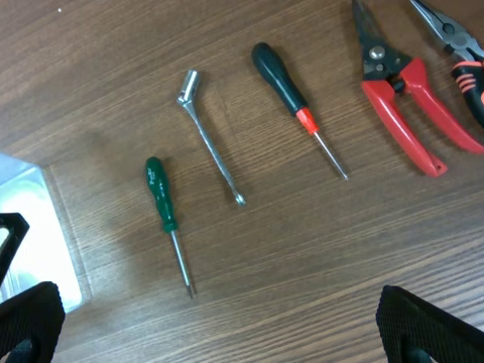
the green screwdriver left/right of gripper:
left
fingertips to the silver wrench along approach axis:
25.4cm
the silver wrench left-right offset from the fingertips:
left: 3.0cm
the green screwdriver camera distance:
30.6cm
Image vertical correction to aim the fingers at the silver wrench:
up
